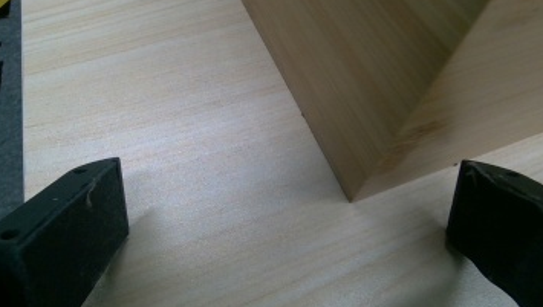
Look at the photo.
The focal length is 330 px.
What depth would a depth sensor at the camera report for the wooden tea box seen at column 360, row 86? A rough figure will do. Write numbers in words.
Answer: Seven centimetres.
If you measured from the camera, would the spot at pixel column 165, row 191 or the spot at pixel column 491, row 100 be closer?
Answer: The spot at pixel column 491, row 100.
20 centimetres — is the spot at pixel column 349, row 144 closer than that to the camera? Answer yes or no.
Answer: Yes.
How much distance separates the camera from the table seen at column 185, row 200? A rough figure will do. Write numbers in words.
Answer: Ten centimetres.
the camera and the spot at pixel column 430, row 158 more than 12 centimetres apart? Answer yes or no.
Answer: No.
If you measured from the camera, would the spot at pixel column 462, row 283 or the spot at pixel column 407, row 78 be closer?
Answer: The spot at pixel column 407, row 78.
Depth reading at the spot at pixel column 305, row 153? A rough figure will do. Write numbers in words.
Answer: Eleven centimetres.
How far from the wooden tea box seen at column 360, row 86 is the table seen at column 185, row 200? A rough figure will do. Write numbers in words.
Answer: Six centimetres.
